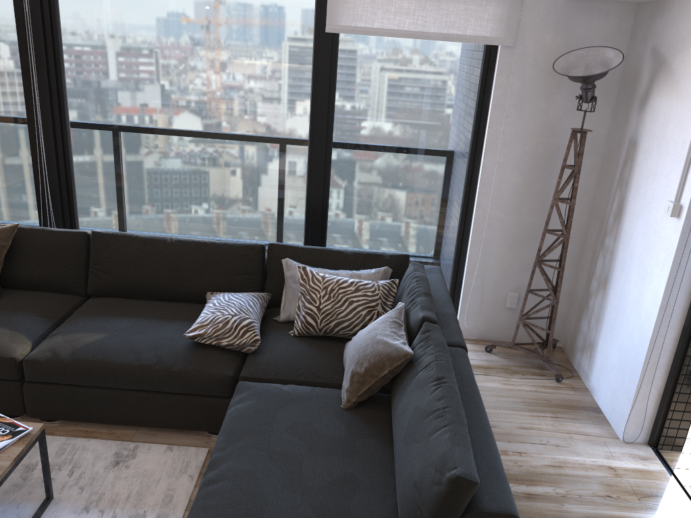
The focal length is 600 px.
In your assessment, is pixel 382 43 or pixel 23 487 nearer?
pixel 23 487

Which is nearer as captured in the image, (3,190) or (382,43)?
(382,43)

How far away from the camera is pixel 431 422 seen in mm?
1917

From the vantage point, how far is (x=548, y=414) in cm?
315

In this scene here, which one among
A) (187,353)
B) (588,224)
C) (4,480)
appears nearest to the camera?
(4,480)

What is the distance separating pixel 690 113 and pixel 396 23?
1523 millimetres

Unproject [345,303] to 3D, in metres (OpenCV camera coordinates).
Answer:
(0.00, 0.17, 2.90)

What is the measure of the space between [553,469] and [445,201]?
1656 millimetres

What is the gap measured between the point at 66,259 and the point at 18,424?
1.26m

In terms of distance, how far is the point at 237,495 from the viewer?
1921 mm

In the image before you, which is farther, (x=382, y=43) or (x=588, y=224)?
(x=588, y=224)

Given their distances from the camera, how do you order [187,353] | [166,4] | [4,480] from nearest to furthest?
[4,480], [187,353], [166,4]

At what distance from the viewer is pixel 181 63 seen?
135 inches

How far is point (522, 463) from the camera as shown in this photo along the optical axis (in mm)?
2756

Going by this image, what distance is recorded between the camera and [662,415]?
2.87 metres

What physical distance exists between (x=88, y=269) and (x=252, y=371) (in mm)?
1263

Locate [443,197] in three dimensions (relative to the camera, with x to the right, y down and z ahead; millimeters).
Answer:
(596, -434, 3656)

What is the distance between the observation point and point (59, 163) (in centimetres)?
362

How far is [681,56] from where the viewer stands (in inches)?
106

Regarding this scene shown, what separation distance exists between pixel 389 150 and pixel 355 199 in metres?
0.36

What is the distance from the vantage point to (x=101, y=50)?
342cm

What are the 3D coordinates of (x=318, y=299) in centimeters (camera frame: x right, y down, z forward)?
(-13, 15, 291)

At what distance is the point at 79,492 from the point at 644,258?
2.72 meters
